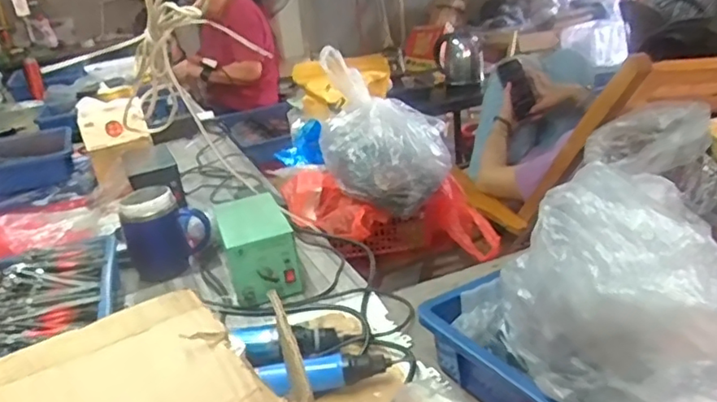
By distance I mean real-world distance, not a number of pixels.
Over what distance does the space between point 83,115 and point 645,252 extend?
112.1cm

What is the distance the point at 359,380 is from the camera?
634mm

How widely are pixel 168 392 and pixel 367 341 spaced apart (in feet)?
1.23

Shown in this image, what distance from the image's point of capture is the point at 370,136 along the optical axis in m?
1.00

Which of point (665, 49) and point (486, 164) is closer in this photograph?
point (665, 49)

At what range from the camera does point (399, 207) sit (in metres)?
1.02

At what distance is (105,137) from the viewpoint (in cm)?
122.4

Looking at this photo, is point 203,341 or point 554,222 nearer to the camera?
point 203,341

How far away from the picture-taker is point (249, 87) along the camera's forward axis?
2.23 metres

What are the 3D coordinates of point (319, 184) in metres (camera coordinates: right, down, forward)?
(-0.068, -0.028, 1.030)

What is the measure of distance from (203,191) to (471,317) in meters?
0.73

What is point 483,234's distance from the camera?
1049 mm

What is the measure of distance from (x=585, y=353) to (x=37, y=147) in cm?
156.3

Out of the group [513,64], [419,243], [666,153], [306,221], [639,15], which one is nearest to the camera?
[666,153]

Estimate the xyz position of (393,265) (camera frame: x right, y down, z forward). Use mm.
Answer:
(67, 123, 1133)

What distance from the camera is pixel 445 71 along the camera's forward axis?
91.16 inches

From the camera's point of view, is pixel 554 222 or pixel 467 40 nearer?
pixel 554 222

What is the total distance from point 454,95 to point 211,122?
1.07m

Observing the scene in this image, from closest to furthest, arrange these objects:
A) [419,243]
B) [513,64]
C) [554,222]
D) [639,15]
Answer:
1. [554,222]
2. [419,243]
3. [513,64]
4. [639,15]

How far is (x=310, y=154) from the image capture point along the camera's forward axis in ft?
3.75

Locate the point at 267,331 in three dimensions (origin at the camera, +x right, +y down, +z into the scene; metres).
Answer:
(-0.106, 0.153, 0.698)

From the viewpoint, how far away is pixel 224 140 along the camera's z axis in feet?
5.11

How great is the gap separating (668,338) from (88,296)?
0.62m
